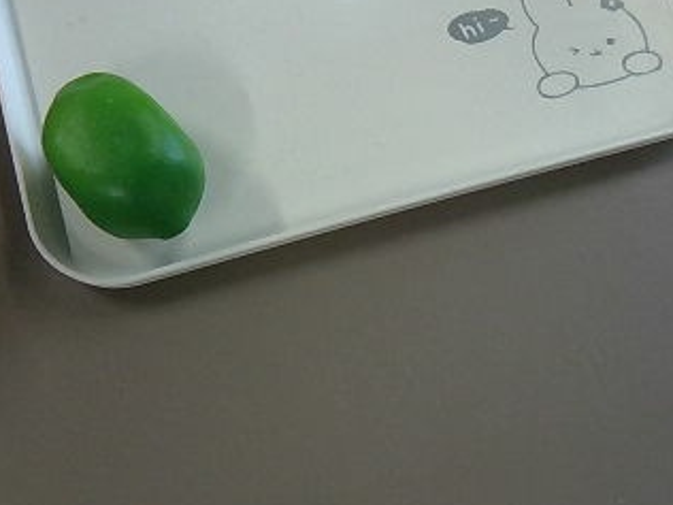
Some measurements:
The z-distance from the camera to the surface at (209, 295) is 40 cm.
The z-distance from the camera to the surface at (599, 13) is 45 cm.
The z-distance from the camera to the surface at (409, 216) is 41 cm.
